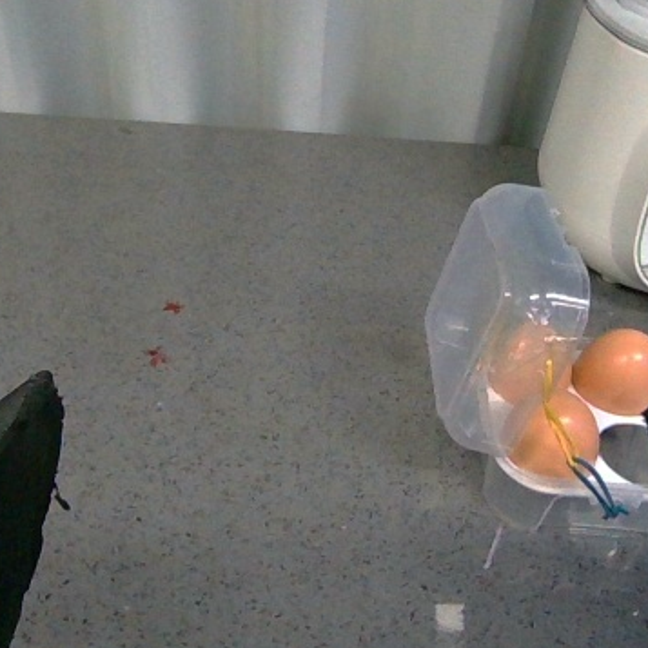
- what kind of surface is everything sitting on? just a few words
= a grey speckled countertop
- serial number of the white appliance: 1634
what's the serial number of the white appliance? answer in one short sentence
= the white appliance's serial number is 1634.
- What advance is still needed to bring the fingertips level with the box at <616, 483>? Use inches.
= 5.5
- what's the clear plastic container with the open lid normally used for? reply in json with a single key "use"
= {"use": "storing and carrying eggs"}
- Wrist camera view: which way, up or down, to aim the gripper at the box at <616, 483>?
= down
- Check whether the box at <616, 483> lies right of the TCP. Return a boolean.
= true
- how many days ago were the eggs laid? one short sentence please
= i can't tell from the photo when the eggs were laid.
